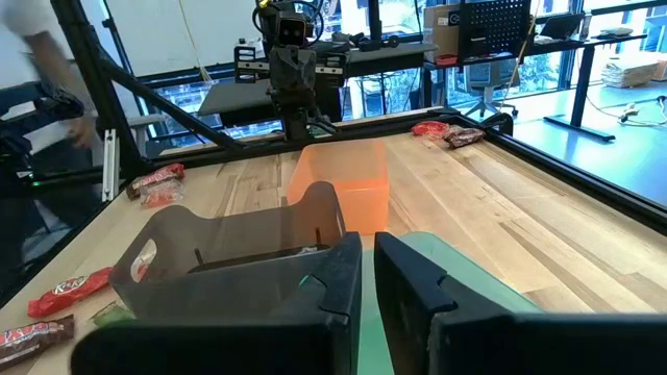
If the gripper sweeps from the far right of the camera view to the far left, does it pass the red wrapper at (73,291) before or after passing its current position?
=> after
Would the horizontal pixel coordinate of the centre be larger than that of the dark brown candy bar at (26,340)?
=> yes
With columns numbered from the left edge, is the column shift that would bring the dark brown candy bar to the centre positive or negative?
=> positive
